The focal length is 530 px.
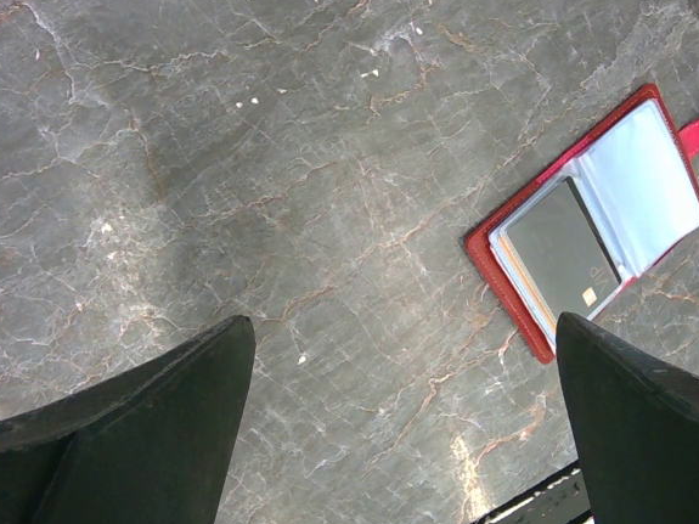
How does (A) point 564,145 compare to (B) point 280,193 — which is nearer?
(B) point 280,193

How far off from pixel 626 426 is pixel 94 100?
0.233 m

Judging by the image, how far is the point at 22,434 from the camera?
2.95 inches

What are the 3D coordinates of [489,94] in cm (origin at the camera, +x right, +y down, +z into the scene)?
(7.6, -9.1, 27.9)

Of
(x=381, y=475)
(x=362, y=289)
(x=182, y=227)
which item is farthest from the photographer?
(x=381, y=475)

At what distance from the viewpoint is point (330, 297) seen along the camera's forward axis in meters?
0.280

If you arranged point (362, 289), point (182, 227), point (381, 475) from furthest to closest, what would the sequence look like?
point (381, 475), point (362, 289), point (182, 227)

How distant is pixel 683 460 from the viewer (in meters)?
0.075

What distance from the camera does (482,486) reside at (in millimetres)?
337

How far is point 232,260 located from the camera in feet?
0.863

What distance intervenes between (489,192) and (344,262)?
9.1cm

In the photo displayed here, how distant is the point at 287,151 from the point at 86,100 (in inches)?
3.36

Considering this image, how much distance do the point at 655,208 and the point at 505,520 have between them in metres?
0.231

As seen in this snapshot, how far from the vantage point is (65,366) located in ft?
0.832

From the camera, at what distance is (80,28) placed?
226mm

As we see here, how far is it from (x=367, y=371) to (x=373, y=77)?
15.7 centimetres

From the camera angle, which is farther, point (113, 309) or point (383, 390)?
point (383, 390)

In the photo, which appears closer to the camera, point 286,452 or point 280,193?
point 280,193

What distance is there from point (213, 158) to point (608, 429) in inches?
8.03

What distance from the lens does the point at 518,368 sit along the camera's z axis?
12.75 inches

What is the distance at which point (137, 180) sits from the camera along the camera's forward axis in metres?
0.244

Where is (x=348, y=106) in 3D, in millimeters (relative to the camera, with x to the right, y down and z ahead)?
(0, -77, 261)

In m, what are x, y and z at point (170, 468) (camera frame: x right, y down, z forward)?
(-0.033, 0.038, 0.101)
